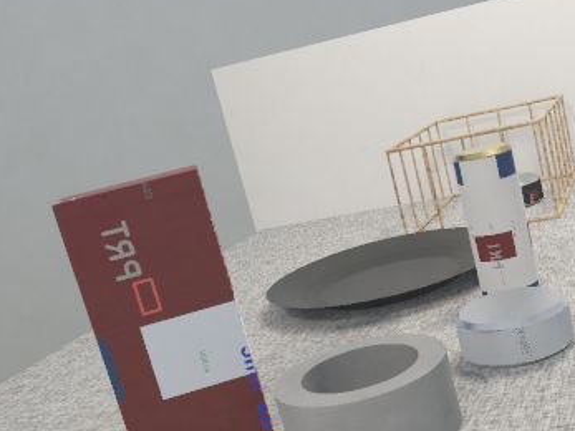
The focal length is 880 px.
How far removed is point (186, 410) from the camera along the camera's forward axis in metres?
0.598

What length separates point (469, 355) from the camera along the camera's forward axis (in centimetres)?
61.6

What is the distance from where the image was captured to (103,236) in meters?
0.578

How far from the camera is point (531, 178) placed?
1.109 metres

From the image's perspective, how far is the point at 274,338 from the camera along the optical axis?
831 millimetres

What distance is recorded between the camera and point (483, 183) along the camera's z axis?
28.61 inches

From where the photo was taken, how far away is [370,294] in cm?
88.0

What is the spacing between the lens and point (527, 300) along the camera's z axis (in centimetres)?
62.2

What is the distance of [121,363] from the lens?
59.0 centimetres
